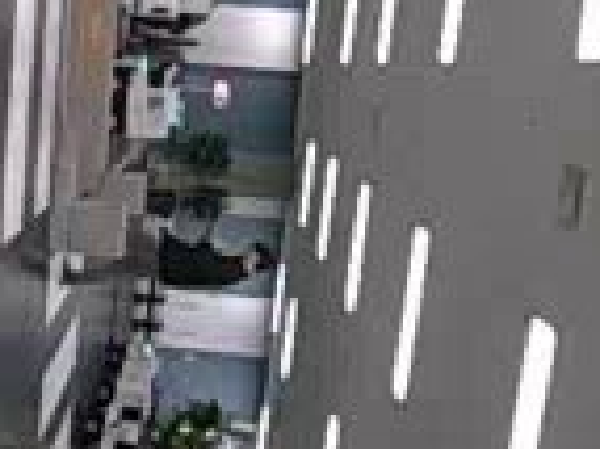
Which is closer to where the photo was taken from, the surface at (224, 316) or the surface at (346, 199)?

surface at (346, 199)

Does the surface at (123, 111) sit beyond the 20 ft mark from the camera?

yes

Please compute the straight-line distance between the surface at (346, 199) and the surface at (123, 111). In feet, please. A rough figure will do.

8

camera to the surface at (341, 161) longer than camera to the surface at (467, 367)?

yes

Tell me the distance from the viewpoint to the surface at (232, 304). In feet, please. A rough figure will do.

46

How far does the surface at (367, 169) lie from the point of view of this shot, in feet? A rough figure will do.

29

